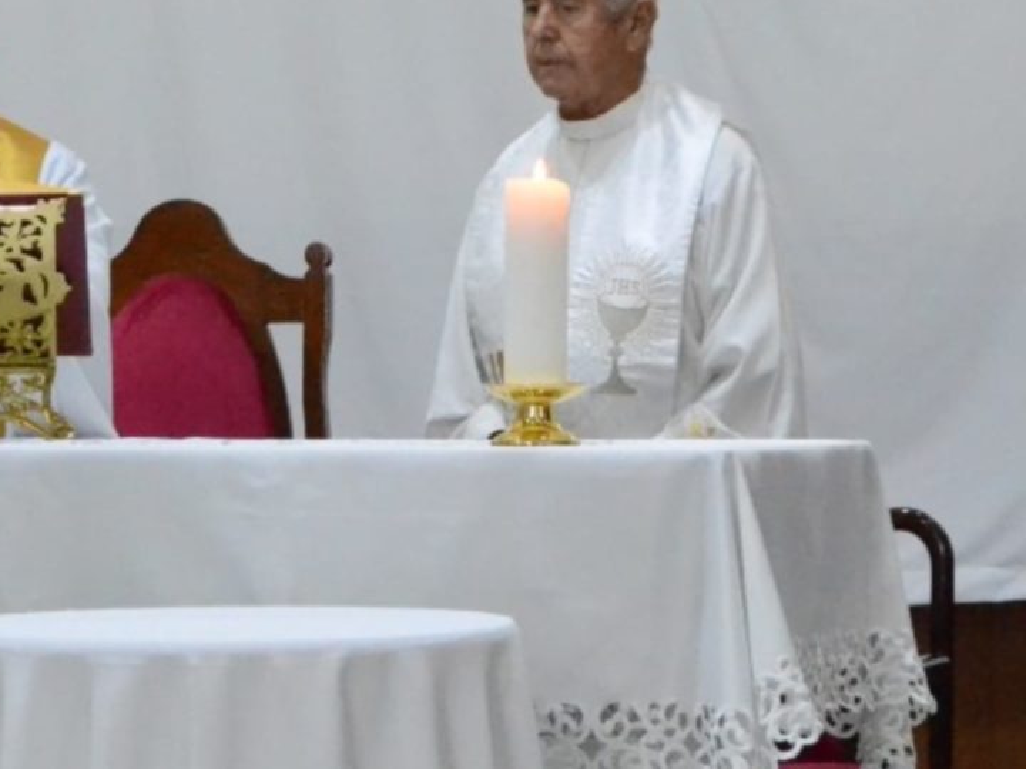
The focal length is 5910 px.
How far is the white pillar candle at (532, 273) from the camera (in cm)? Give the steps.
Edges: (538, 162), (538, 385)
Physical size: about 22.1 cm
Size in pixels = 385 - 162 = 223 px
Depth = focal length * physical size / size in pixels = 5910 * 22.1 / 223 = 585.7 cm
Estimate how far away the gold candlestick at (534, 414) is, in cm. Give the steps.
Edges: (489, 440), (577, 440)
Physical size: about 8.8 cm
Size in pixels = 577 - 489 = 88 px
Depth = focal length * physical size / size in pixels = 5910 * 8.8 / 88 = 591.0 cm
